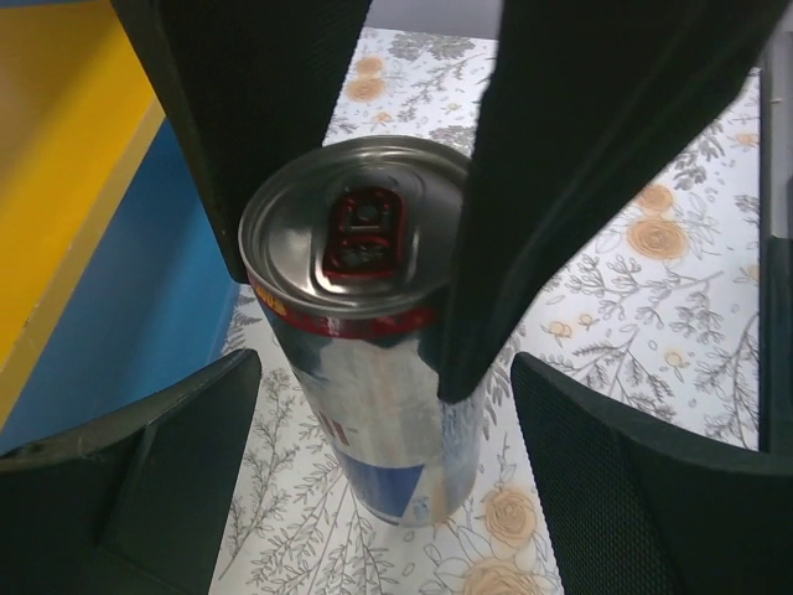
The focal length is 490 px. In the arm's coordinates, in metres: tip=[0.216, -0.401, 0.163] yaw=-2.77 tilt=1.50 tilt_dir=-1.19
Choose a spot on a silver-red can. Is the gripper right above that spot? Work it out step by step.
Silver-red can: at (359, 397)
Where the gripper would land: (382, 360)
Offset right in the picture ~ 0.000 m
Offset up in the picture ~ -0.029 m
Picture right, in the arm's axes = (cos(yaw), sin(yaw)) = (cos(-2.77), sin(-2.77)) = (-0.932, -0.363)
Picture up, in the arm's axes = (-sin(yaw), cos(yaw)) = (0.363, -0.932)
Move = offset right * picture right + offset up * picture up = 0.000 * (-0.932, -0.363) + (-0.029) * (0.363, -0.932) = (-0.011, 0.027) m
Target = tip + move = (0.216, -0.401) + (-0.011, 0.027) = (0.205, -0.374) m
Length of the move = sqrt((-0.011)**2 + 0.027**2) = 0.029 m
Lined up (within 0.02 m)? 0.029 >= 0.02, so no
